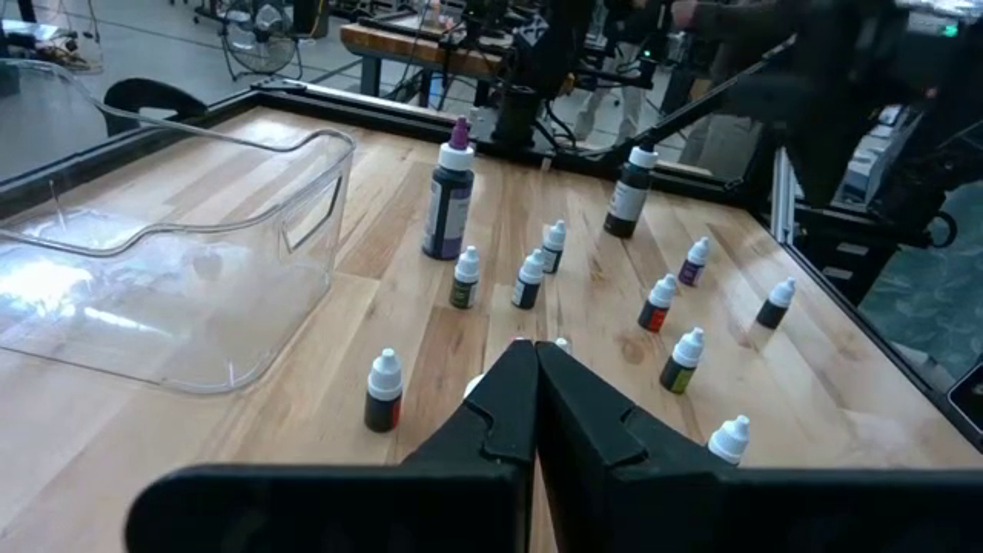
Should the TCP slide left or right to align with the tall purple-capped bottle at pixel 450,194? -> left
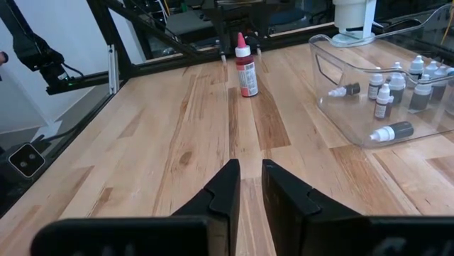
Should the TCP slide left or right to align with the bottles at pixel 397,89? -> right
